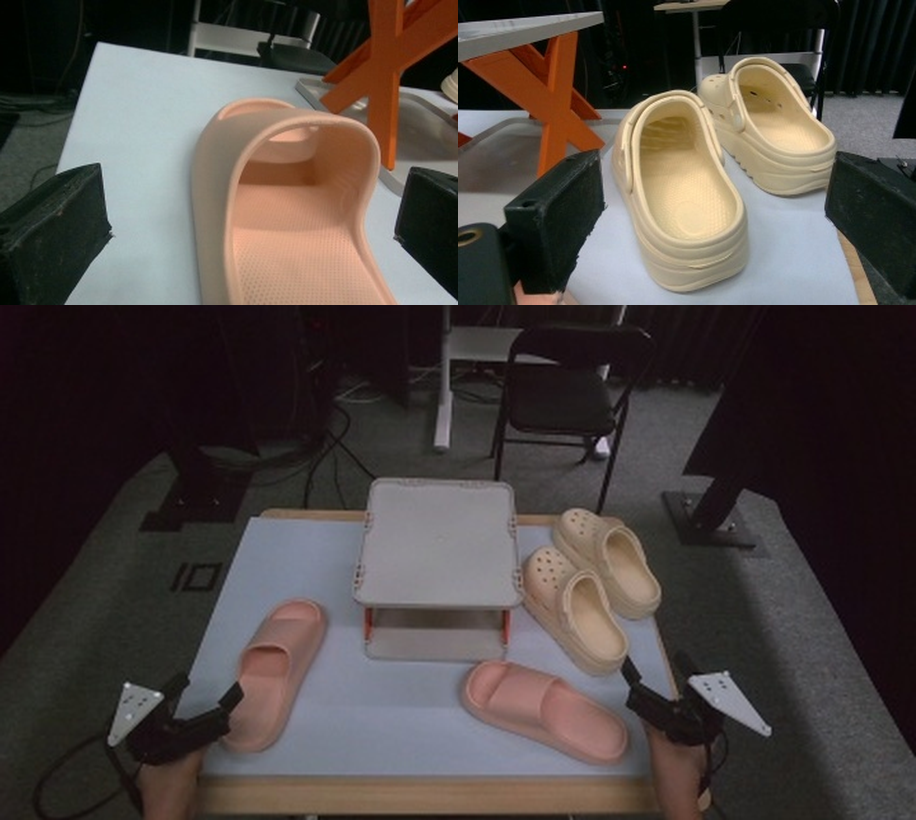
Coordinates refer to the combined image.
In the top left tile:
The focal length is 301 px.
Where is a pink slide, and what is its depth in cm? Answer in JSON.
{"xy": [290, 228], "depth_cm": 19.9}
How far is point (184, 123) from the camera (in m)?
0.292
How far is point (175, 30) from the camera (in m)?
1.790
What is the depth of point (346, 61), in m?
0.446
